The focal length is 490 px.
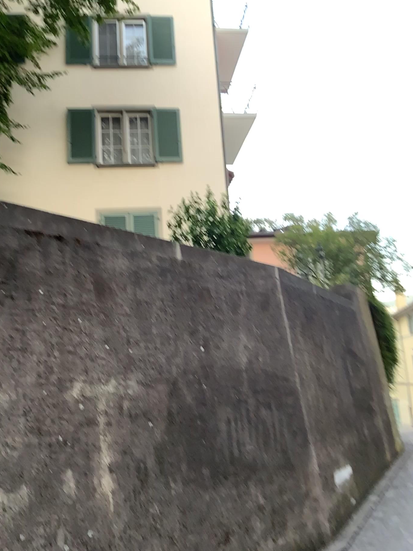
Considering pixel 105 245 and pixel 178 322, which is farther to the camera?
pixel 178 322

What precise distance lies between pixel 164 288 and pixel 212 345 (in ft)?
2.18

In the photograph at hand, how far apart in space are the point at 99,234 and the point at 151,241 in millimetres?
513

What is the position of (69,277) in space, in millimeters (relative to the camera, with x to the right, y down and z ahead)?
(-842, 13, 2992)

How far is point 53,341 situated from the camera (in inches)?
109

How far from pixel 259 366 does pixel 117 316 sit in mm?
1746

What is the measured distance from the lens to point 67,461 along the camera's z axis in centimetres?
264

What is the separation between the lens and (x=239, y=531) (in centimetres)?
360

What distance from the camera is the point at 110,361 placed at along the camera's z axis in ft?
10.1

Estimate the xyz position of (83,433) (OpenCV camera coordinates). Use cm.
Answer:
(-70, 90, 276)

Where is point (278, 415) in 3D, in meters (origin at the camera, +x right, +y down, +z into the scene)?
(0.66, 1.30, 4.52)

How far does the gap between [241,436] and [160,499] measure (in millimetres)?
1080

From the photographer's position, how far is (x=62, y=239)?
301 centimetres

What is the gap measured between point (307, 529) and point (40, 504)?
2.86 meters

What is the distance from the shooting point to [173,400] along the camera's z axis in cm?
345

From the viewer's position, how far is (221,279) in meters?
4.37

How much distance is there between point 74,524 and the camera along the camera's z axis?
2.55m

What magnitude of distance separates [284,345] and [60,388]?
8.97 feet

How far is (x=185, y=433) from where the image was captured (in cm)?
346
